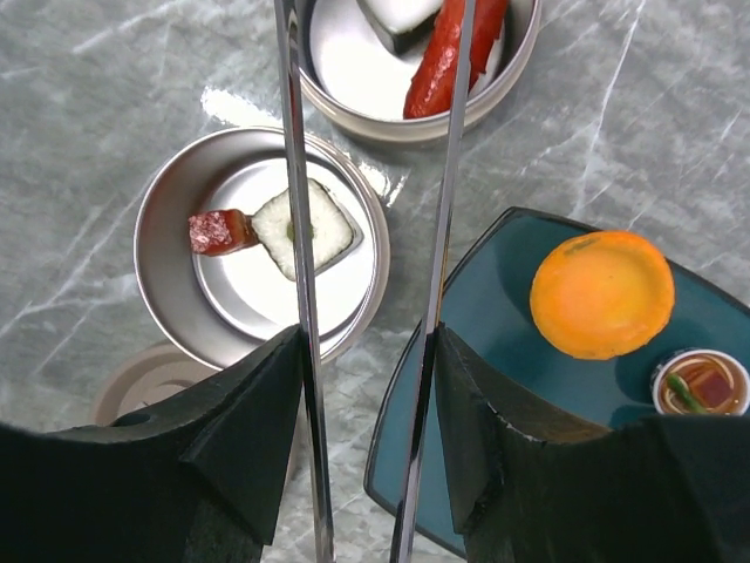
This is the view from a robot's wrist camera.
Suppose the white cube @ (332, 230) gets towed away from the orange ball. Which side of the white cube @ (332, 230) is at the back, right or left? right
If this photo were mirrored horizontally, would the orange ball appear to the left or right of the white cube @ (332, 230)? left
